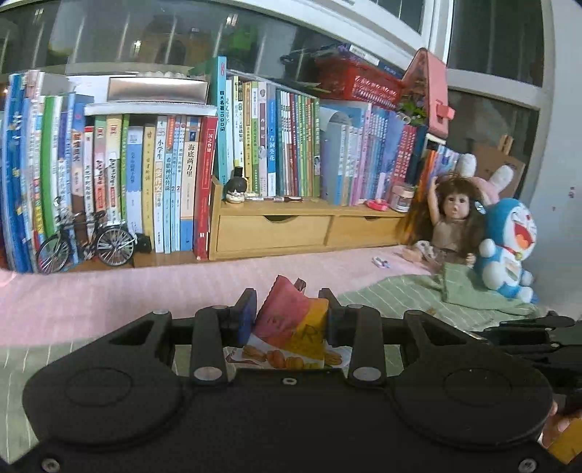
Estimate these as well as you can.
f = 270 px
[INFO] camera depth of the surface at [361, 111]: 0.504 meters
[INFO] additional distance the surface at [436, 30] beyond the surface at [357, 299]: 0.242 meters
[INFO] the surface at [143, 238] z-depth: 0.415 meters
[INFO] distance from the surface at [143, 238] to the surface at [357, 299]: 0.366 meters
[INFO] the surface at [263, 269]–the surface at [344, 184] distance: 0.245 meters
